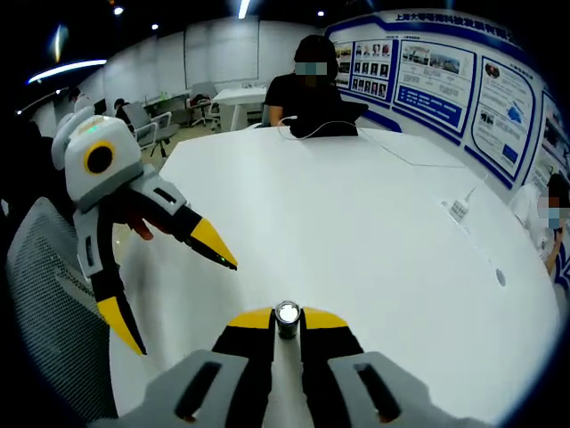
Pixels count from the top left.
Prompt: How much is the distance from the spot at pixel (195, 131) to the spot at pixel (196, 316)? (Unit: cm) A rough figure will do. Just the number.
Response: 390

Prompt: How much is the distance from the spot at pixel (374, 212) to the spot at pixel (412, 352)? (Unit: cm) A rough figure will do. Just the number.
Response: 21

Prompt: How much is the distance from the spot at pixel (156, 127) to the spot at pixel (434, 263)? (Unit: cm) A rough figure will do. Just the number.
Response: 219

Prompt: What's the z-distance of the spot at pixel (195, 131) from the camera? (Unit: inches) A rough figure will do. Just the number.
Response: 122

